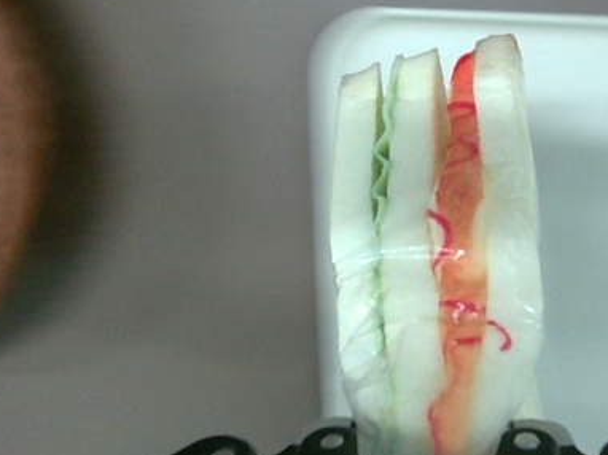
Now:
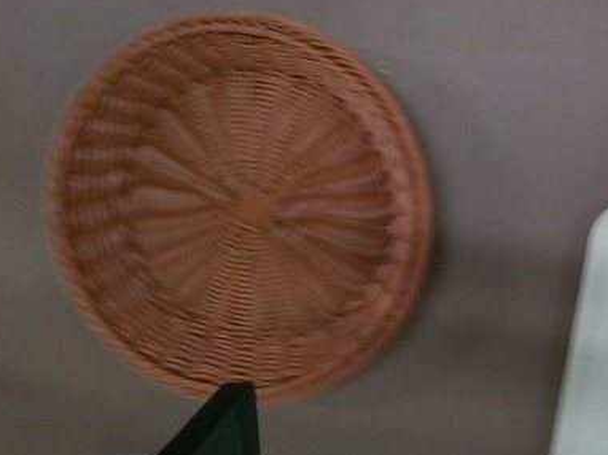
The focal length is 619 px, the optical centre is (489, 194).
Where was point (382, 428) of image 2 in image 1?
[99, 398]
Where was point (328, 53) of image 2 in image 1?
out of view
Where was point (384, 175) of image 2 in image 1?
out of view
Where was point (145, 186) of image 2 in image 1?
out of view
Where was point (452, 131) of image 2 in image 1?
out of view
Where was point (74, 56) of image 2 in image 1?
out of view
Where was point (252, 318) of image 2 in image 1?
out of view
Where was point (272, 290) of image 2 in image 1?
out of view
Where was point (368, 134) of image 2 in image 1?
out of view
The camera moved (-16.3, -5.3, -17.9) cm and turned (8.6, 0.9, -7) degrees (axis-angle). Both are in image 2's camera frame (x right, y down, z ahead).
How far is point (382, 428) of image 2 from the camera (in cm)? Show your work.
Match in image 1: (99, 398)
Lens distortion: small
With the camera's turn undone = (99, 398) rotated by (-8.6, -0.9, 7) degrees = (32, 455)
Parallax in x = 32 - 382 = -350 px
Pixels from centre = 32 - 489 = -457 px
Depth = (focal length * move right - pixels from centre * move ahead) / parallax = (619 * (-16.3) - (-457) * (-17.9)) / (-350) = (-10089.7 - 8180.3) / (-350) = -18270 / (-350) = 52.2 cm
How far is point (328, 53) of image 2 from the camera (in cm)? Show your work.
Match in image 1: out of view, so can't triangulate
Estimated depth: about 43.7 cm
